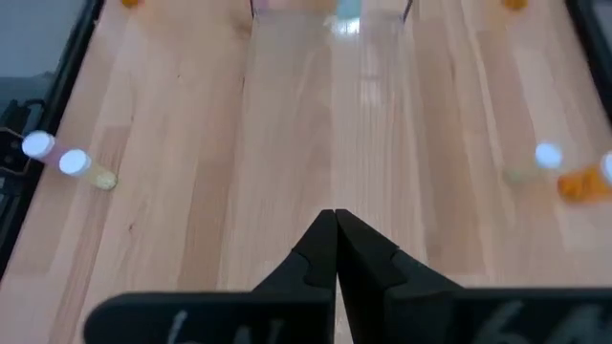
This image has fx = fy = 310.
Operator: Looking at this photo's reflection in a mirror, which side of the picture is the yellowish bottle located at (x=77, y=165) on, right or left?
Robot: right
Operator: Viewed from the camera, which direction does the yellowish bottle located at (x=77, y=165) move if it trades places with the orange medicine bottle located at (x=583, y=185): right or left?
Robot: right
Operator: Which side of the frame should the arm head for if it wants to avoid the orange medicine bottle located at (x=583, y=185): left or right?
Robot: left
